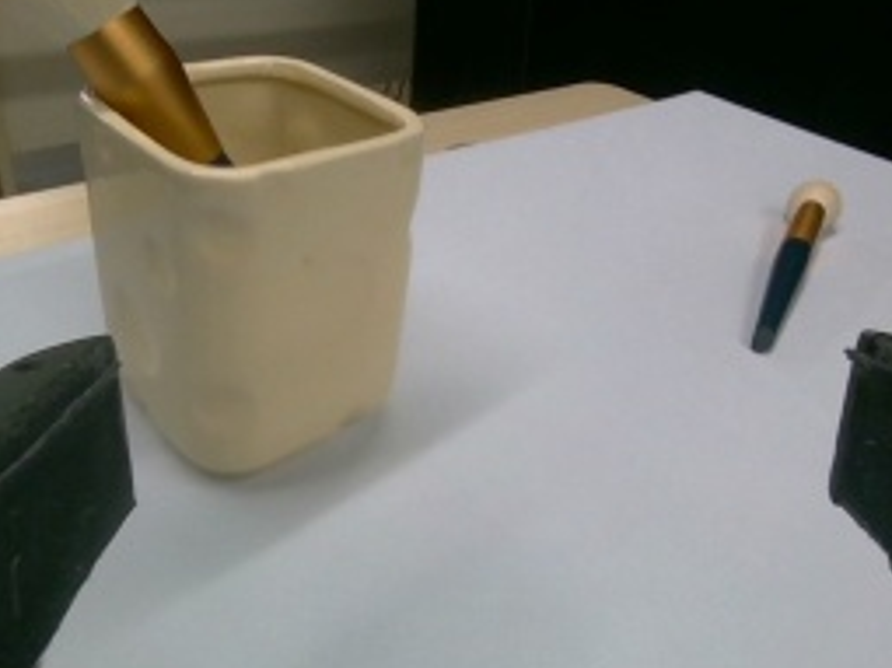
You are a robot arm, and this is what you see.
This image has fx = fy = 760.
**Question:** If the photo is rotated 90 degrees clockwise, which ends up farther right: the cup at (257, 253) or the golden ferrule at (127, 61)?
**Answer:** The golden ferrule

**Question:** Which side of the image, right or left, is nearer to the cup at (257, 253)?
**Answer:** Left

